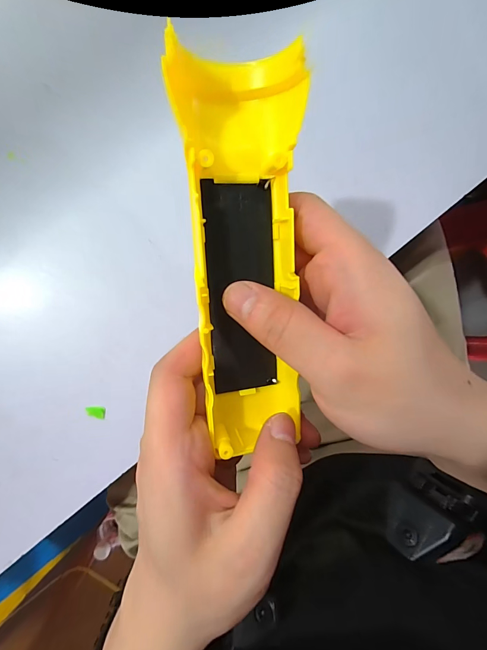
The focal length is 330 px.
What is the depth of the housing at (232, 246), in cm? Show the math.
Endpoints: (235, 63), (235, 457)
Physical size ≈ 16.7 cm
Size in the image = 457 − 63 = 394 px
Distance from the camera = focal length × physical size / size in the image = 330 × 16.7 / 394 = 14.0 cm
